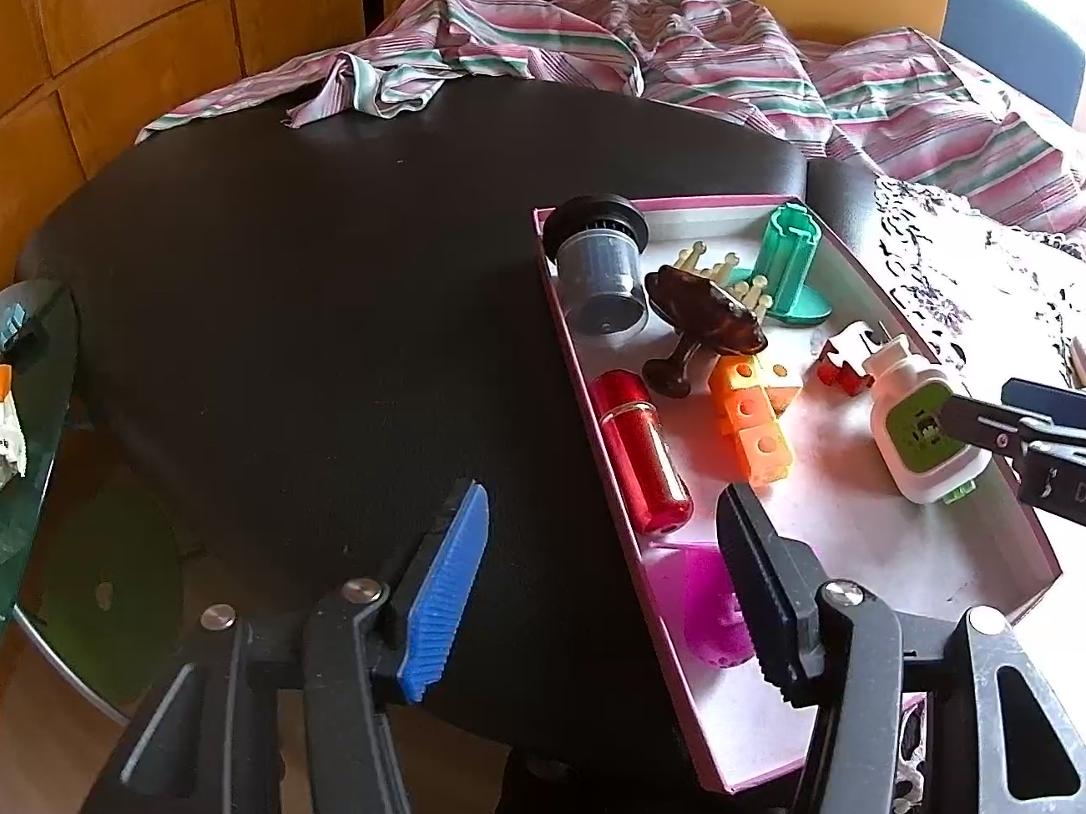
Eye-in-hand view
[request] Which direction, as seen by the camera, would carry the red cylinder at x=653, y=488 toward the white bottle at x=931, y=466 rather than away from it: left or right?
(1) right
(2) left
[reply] 1
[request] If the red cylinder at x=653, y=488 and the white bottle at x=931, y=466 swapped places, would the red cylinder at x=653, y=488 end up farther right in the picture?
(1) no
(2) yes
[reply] 2
